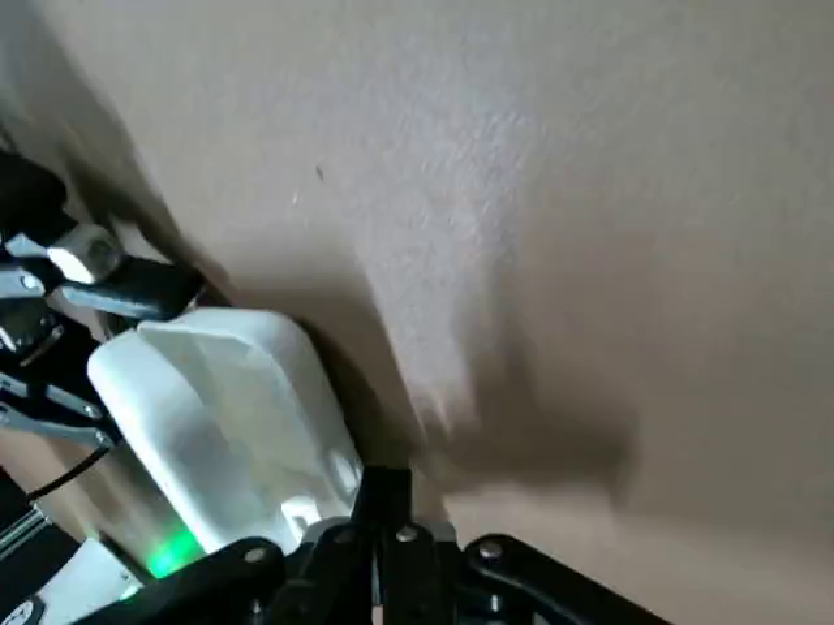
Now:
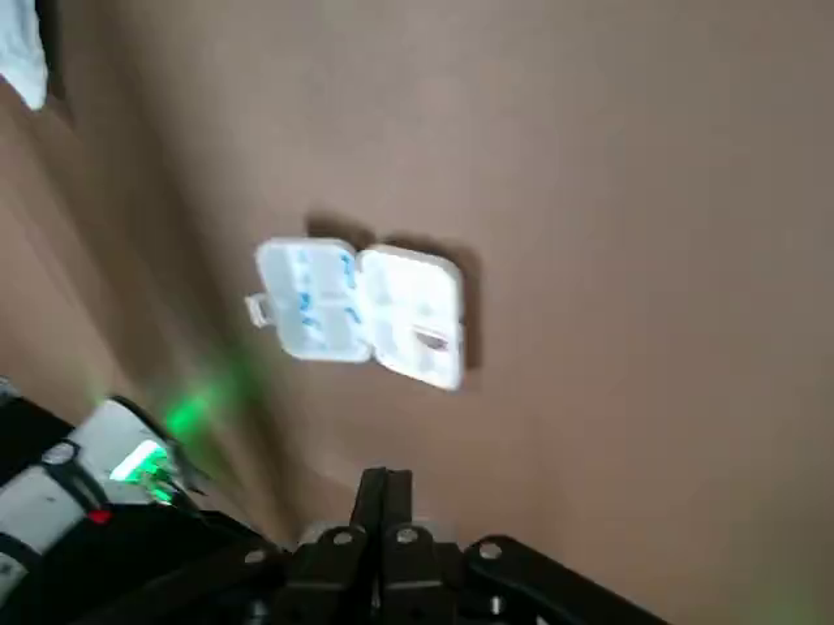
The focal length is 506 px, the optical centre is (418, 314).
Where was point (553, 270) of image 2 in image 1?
[494, 307]
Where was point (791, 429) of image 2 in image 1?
out of view
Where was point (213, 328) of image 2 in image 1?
[114, 457]
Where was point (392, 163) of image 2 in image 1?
[125, 123]
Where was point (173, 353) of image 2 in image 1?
[105, 487]
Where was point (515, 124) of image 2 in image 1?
out of view
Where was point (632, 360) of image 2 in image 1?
[800, 559]
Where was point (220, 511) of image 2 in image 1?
out of view
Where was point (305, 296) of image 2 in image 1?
hidden
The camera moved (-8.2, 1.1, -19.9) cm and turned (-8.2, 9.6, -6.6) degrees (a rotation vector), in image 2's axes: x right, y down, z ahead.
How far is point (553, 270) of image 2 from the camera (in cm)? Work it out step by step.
Match in image 1: (494, 307)
Lens distortion: small
With the camera's turn undone = (494, 307) rotated by (8.2, -9.6, 6.6) degrees = (414, 238)
Disparity in x = 414 - 553 = -139 px
Pixels from centre = 414 - 418 = -4 px
Depth = (focal length * move right - pixels from centre * move ahead) / disparity = (506 * (-8.2) - (-4) * (-19.9)) / (-139) = (-4149.2 - 79.6) / (-139) = -4228.8 / (-139) = 30.4 cm
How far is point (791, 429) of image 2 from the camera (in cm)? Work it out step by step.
Match in image 1: out of view, so can't triangulate
Estimated depth ≈ 28.5 cm
